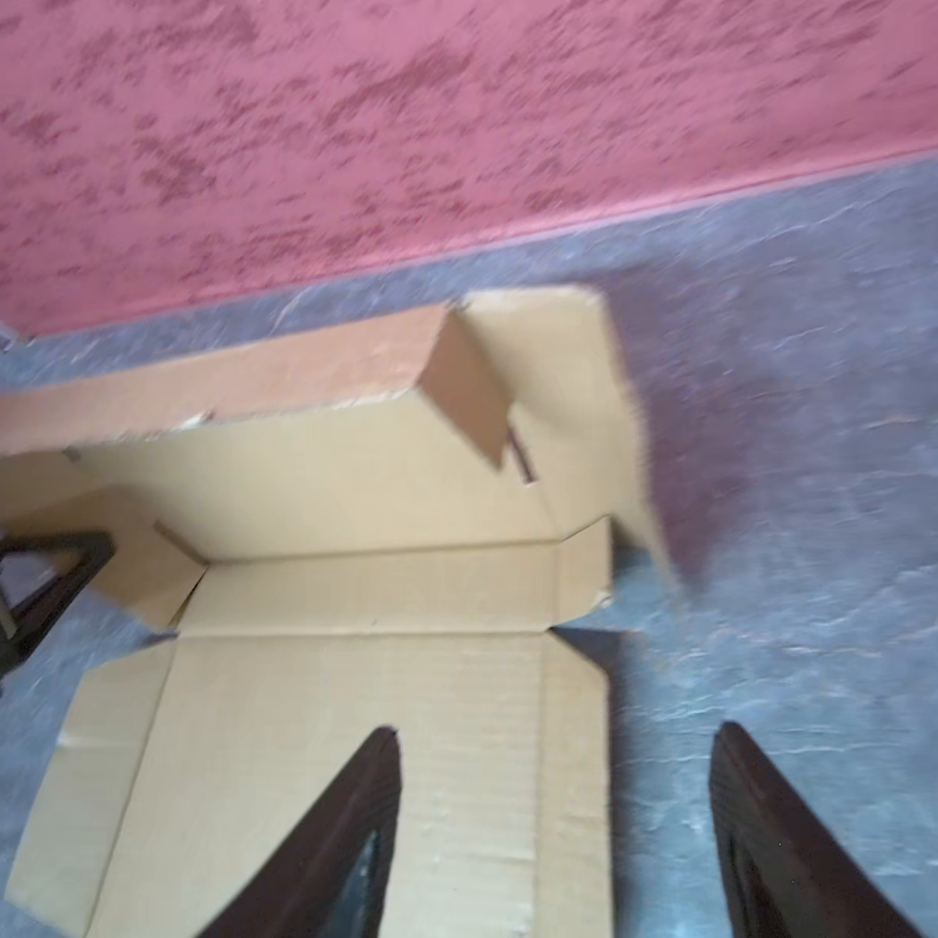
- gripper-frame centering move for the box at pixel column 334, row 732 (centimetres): 12 left, 18 down
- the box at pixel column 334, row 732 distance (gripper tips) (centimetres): 26
